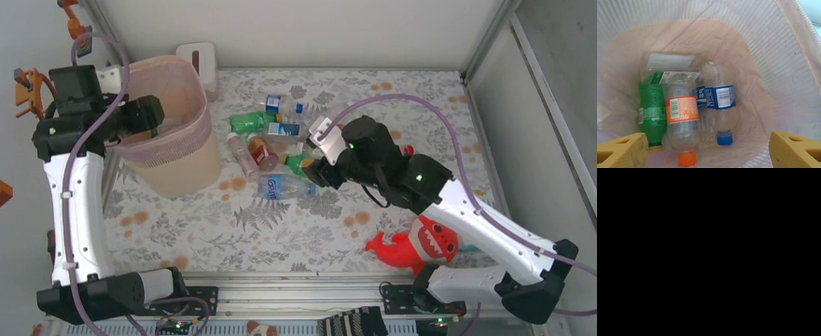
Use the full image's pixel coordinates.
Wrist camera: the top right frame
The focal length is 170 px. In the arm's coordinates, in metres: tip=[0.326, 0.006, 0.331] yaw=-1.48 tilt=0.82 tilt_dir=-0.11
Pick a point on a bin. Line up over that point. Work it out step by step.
Bin: at (784, 60)
Spot straight below the gripper: (683, 140)
Error right in the image ≈ 0.119 m
Error up in the image ≈ 0.097 m
Image right, in the arm's axes = (cos(yaw), sin(yaw)) = (cos(-1.48), sin(-1.48)) = (0.091, -0.996)
Image up, in the arm's axes = (-sin(yaw), cos(yaw)) = (0.996, 0.091)
Move = error right × image right + error up × image up = 0.119 × (0.091, -0.996) + 0.097 × (0.996, 0.091) = (0.107, -0.110) m
New position = tip + move = (0.326, 0.006) + (0.107, -0.110) = (0.433, -0.104) m
Distance to move = √(0.107² + (-0.110)²) = 0.153 m
Lined up to begin with (within 0.02 m)? 0.153 ≥ 0.02, so no
